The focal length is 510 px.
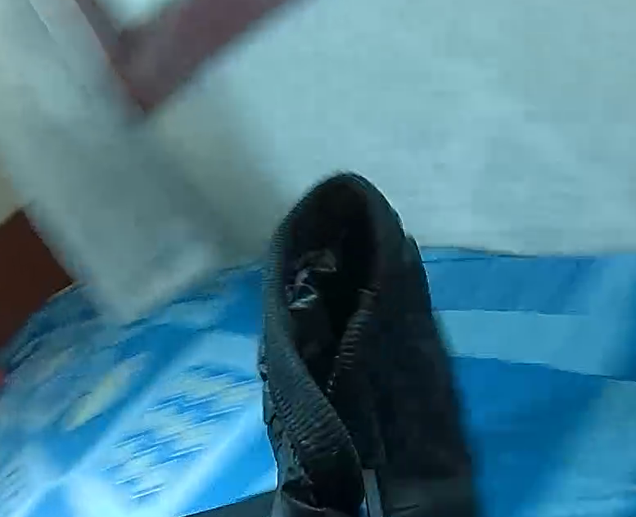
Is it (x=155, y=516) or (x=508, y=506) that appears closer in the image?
(x=508, y=506)

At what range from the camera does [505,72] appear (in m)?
0.303

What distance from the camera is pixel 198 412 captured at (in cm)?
40.1

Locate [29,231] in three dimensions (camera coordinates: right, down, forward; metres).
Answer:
(-0.925, -0.131, 1.463)

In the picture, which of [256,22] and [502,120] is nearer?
[502,120]

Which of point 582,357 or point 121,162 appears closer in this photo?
point 582,357

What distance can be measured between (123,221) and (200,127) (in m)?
0.131

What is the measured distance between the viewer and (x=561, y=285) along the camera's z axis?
30.1 centimetres

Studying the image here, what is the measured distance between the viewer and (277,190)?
1.663 feet

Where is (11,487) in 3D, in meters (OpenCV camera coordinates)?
(-0.373, 0.252, 0.480)

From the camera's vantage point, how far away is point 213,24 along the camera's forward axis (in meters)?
0.448

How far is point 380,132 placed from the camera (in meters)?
0.398

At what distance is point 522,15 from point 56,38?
468 millimetres

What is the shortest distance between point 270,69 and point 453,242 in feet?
0.720

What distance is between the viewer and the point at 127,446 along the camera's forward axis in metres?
0.419

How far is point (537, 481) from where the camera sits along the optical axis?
19.2 centimetres

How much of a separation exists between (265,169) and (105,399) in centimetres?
32.3

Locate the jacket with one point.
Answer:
[351, 343]
